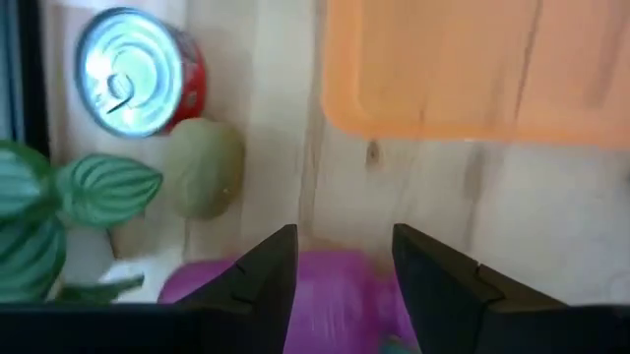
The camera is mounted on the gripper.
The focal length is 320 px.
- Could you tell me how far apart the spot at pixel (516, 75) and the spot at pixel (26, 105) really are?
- about 36.0 cm
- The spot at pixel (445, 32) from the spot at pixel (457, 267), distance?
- about 16.9 cm
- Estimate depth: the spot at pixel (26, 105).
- about 25.5 cm
